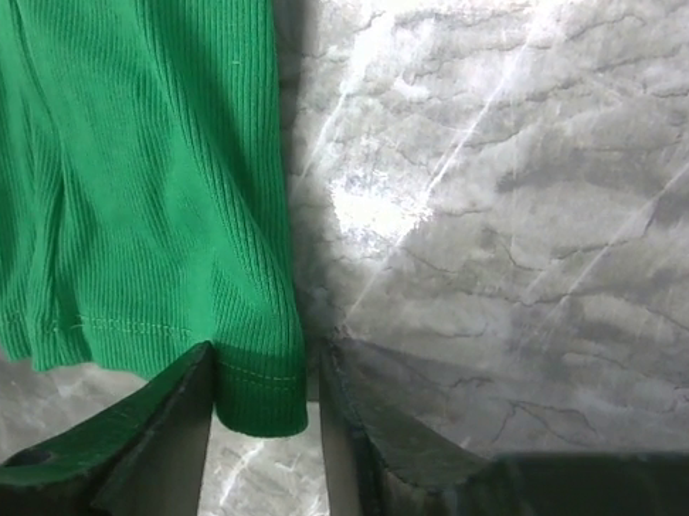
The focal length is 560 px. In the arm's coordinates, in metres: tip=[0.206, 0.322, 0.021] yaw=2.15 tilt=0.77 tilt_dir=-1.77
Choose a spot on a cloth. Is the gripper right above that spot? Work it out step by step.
Cloth: pixel (105, 138)
Going straight down, the gripper lands at: (265, 358)
Error right in the picture: about -0.055 m
Error up in the picture: about 0.054 m
Picture right, in the arm's axes = (cos(yaw), sin(yaw)) = (cos(2.15), sin(2.15)) = (-0.547, 0.837)
Picture up, in the arm's axes = (-sin(yaw), cos(yaw)) = (-0.837, -0.547)
Move = error right * picture right + error up * picture up = -0.055 * (-0.547, 0.837) + 0.054 * (-0.837, -0.547) = (-0.015, -0.076) m
New position = tip + move = (0.206, 0.322) + (-0.015, -0.076) = (0.191, 0.246) m
Distance to move = sqrt((-0.015)^2 + (-0.076)^2) = 0.077 m
Lined up (within 0.02 m)? 0.077 >= 0.02, so no
